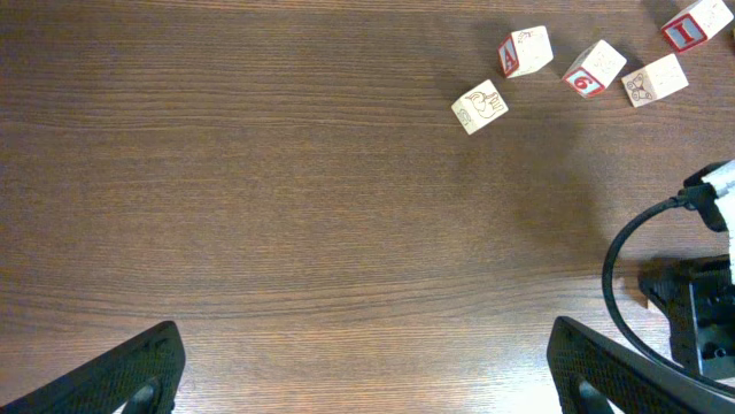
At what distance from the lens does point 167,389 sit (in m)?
0.088

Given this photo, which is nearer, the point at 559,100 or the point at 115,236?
the point at 115,236

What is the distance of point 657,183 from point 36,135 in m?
0.555

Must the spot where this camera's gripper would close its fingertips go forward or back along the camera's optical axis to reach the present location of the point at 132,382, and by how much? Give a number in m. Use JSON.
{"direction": "back", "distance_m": 0.021}

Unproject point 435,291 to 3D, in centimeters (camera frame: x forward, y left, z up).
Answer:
(32.9, -5.9, -7.4)

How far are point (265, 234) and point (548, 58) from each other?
0.926 ft

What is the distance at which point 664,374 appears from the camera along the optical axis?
6.8 cm

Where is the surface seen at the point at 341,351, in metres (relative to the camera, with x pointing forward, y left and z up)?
(0.323, 0.023, -0.124)

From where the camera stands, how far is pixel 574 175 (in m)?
0.341

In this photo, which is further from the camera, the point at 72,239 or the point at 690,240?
the point at 690,240

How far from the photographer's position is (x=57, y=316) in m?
0.309

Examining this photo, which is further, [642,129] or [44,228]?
[642,129]

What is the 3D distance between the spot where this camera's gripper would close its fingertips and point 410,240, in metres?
0.237

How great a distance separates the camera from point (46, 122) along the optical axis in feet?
1.032

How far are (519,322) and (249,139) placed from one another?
0.947 ft

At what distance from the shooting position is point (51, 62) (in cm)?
31.6

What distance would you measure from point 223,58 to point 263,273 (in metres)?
0.191

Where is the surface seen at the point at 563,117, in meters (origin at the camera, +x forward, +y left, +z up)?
(0.342, -0.180, 0.083)

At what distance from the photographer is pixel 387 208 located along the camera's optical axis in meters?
0.329

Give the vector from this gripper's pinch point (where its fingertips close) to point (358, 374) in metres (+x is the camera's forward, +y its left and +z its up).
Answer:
(0.227, 0.007, -0.110)

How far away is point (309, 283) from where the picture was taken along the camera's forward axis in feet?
1.060

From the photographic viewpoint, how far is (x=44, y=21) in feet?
1.041

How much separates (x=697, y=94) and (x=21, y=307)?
0.633 m

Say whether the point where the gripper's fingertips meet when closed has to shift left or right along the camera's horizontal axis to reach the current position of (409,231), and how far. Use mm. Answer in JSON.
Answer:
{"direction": "right", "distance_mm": 37}

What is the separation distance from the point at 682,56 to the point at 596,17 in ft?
0.300
